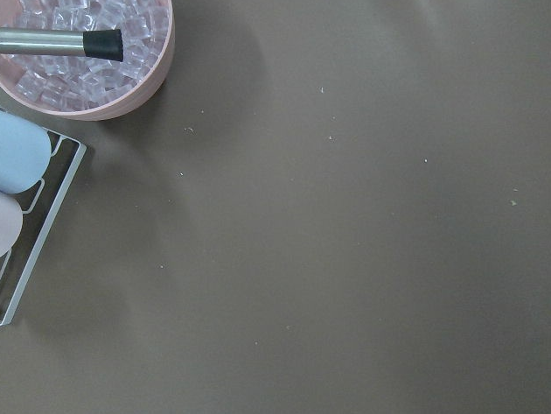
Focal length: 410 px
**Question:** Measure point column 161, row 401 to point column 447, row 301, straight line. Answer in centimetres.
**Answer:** 33.5 cm

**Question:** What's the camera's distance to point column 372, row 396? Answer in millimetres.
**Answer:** 442 mm

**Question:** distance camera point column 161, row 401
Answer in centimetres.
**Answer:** 44.7 cm

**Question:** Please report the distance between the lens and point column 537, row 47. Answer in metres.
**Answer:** 0.488 m

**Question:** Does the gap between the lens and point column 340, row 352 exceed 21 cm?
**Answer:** yep

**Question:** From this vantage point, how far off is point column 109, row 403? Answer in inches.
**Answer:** 17.7 in

